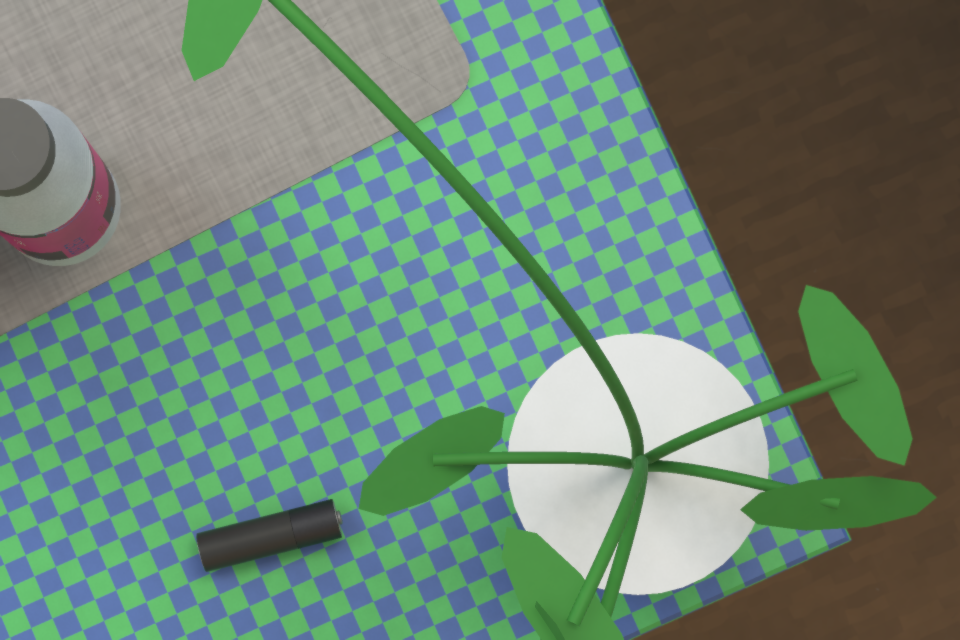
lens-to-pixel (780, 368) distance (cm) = 176
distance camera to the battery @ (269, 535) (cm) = 100
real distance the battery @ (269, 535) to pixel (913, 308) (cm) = 85
